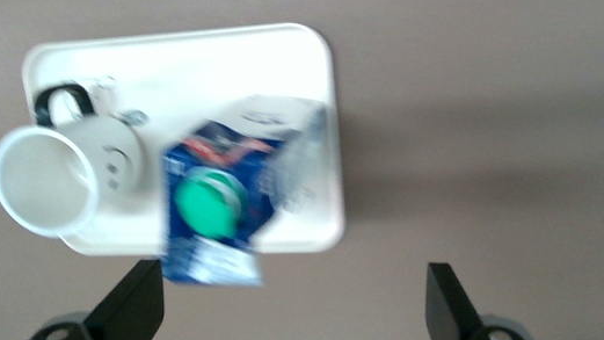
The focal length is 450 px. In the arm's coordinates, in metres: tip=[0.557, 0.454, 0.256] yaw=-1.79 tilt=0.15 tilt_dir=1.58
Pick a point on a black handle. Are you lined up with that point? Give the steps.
Black handle: at (79, 94)
Where the gripper would land: (356, 130)
Gap right in the picture ≈ -0.268 m
Gap up in the picture ≈ 0.037 m
Picture right, in the arm's axes = (cos(yaw), sin(yaw)) = (cos(-1.79), sin(-1.79)) = (-0.217, -0.976)
Picture up, in the arm's axes = (-sin(yaw), cos(yaw)) = (0.976, -0.217)
Move = gap right × picture right + gap up × picture up = -0.268 × (-0.217, -0.976) + 0.037 × (0.976, -0.217) = (0.094, 0.254) m
New position = tip + move = (0.557, 0.454) + (0.094, 0.254) = (0.651, 0.708) m
Length of the move = √(0.094² + 0.254²) = 0.271 m
Lined up (within 0.02 m)? 0.271 ≥ 0.02, so no
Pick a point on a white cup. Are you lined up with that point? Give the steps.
White cup: at (53, 173)
Where the gripper would land: (356, 130)
Gap right in the picture ≈ -0.285 m
Gap up in the picture ≈ -0.037 m
Picture right, in the arm's axes = (cos(yaw), sin(yaw)) = (cos(-1.79), sin(-1.79)) = (-0.217, -0.976)
Picture up, in the arm's axes = (-sin(yaw), cos(yaw)) = (0.976, -0.217)
Move = gap right × picture right + gap up × picture up = -0.285 × (-0.217, -0.976) + (-0.037) × (0.976, -0.217) = (0.026, 0.286) m
New position = tip + move = (0.557, 0.454) + (0.026, 0.286) = (0.583, 0.740) m
Length of the move = √(0.026² + 0.286²) = 0.287 m
Lined up (within 0.02 m)? 0.287 ≥ 0.02, so no
